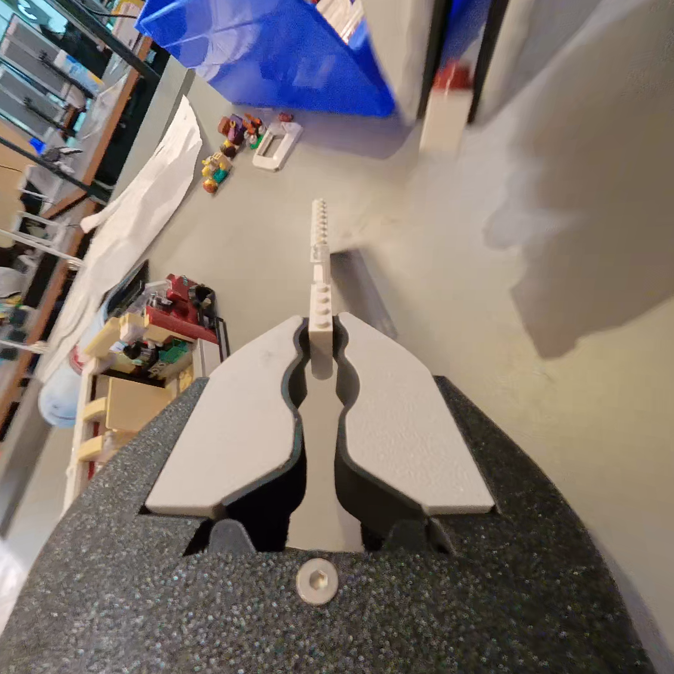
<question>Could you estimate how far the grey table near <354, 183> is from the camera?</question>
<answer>22.4 cm</answer>
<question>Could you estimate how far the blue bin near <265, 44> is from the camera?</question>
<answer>21.6 cm</answer>
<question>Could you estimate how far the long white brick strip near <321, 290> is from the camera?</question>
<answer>13.1 cm</answer>
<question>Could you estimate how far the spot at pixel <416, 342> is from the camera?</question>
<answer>16.3 cm</answer>
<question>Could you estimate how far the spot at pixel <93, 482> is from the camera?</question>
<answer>6.5 cm</answer>
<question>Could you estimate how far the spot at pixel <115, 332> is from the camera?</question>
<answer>20.2 cm</answer>
